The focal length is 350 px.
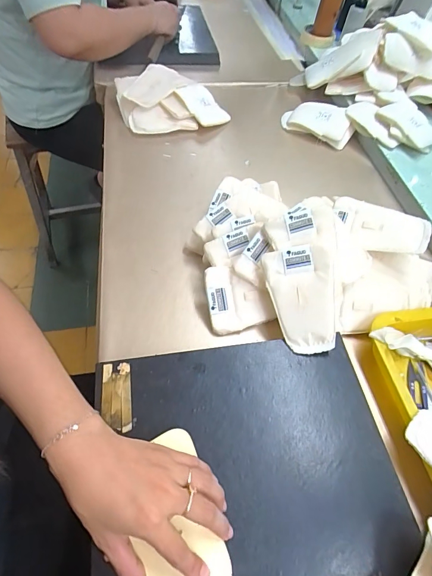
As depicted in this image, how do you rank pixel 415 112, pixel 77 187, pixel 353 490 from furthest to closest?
pixel 77 187, pixel 415 112, pixel 353 490

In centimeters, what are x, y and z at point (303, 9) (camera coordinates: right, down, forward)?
(28.0, -88.7, 110.2)

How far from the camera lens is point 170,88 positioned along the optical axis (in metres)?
0.71

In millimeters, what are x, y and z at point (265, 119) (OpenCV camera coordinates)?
(110, -375, 768)

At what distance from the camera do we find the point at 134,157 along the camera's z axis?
0.66m

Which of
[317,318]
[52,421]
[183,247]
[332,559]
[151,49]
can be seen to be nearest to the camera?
[52,421]

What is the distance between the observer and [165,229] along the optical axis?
0.56 metres

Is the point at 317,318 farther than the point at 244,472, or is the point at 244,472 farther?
the point at 317,318

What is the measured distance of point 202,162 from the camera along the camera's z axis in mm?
655

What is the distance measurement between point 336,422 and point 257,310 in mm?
162

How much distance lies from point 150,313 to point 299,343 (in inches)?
7.88

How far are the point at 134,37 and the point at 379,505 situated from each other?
3.086 feet

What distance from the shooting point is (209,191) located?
1.964 feet

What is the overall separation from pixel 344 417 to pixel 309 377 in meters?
0.06

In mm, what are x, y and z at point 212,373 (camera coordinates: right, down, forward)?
(-5, 101, 406)

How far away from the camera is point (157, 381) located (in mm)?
397

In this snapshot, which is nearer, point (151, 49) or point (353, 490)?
point (353, 490)

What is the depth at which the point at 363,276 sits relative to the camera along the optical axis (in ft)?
1.51

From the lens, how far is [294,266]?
0.43 meters

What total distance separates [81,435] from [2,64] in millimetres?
915

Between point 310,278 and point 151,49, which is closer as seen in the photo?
point 310,278

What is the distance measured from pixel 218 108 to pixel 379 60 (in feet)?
1.23

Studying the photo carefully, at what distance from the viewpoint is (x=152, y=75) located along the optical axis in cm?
72.3
